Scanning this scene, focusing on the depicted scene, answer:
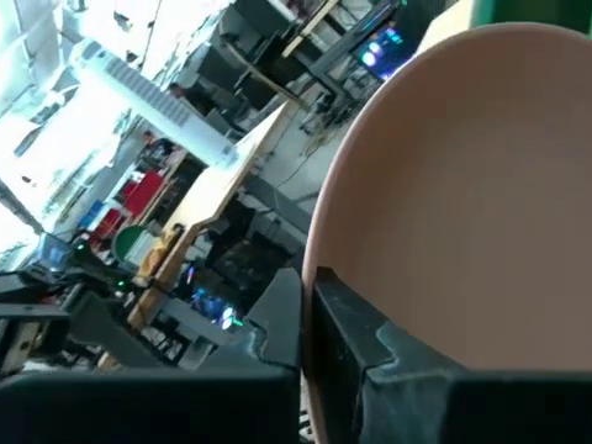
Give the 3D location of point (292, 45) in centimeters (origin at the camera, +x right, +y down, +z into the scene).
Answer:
(-3.0, -147.9, 333.7)

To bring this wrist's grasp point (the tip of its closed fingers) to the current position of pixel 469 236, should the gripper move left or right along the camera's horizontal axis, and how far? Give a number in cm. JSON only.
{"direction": "right", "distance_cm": 5.7}

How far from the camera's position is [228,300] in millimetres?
2604

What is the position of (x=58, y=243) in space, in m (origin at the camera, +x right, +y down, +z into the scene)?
(-1.756, 0.160, 2.831)

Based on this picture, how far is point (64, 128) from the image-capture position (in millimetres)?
4520

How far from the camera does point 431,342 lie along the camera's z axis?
0.443ft

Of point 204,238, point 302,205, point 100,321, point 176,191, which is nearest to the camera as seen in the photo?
point 100,321

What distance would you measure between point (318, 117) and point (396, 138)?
385.9 cm

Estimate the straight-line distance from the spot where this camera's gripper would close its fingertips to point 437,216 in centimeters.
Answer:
5.9

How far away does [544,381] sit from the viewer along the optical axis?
36 millimetres

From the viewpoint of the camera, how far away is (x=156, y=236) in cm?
218.3

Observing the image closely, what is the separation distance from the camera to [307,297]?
8.9cm

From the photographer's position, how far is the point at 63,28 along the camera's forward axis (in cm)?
425.3

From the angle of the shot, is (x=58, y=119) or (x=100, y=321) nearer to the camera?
(x=100, y=321)

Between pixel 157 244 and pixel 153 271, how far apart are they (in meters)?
0.241

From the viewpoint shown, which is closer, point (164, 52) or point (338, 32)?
point (338, 32)

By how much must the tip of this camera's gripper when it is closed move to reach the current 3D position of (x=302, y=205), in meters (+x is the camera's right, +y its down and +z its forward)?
(0.046, -0.153, 3.146)

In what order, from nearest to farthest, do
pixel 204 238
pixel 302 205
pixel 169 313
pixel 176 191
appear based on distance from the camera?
1. pixel 169 313
2. pixel 204 238
3. pixel 302 205
4. pixel 176 191

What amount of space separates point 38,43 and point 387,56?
3.611 meters

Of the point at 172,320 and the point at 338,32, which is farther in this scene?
the point at 338,32

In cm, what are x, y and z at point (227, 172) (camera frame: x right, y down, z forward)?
(-36.0, -26.1, 207.4)

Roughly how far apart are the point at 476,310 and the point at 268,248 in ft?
7.562

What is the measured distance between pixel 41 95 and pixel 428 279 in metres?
5.474

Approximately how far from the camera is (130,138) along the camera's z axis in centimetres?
470.5

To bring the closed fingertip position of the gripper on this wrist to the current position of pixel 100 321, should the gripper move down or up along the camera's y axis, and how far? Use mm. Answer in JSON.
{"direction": "down", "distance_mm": 117}

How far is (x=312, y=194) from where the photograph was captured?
10.593 ft

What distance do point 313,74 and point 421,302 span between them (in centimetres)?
357.1
